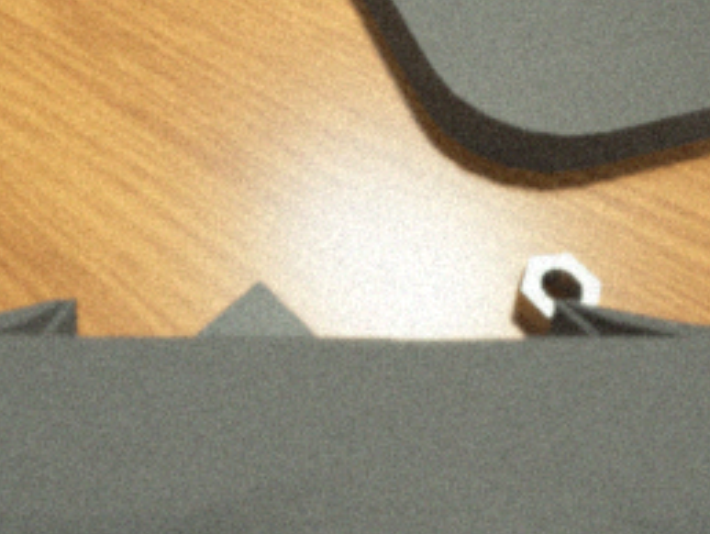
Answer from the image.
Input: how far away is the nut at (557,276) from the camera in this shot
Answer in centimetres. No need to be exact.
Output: About 21 cm from the camera.
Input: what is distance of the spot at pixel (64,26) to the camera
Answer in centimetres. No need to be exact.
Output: Its depth is about 24 cm.
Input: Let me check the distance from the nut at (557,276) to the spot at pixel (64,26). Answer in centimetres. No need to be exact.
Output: Approximately 21 cm.
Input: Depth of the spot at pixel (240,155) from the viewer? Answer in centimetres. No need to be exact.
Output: Somewhere near 22 cm.
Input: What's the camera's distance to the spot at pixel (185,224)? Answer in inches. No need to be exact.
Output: It's roughly 8 in from the lens.
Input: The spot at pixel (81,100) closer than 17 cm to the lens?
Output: No.
